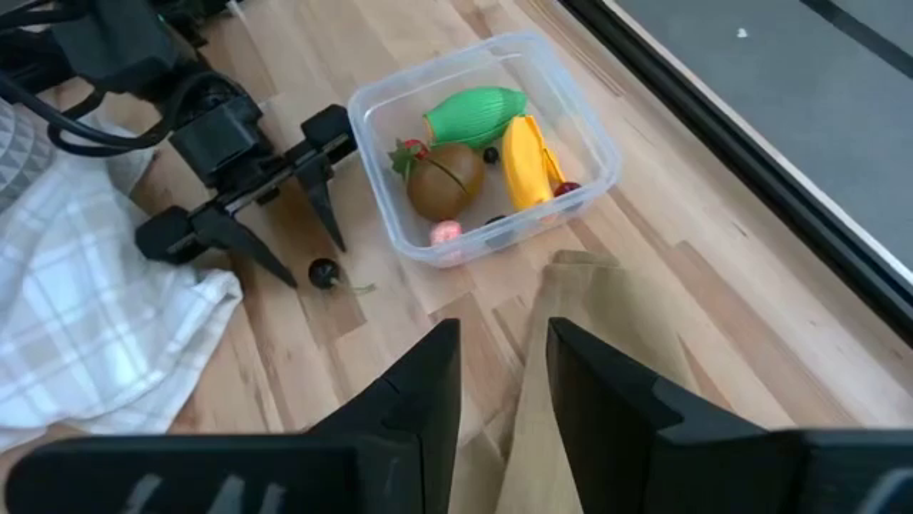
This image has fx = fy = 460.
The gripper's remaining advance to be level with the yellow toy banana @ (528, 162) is 0.269 m.
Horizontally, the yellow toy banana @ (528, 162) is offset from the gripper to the right.
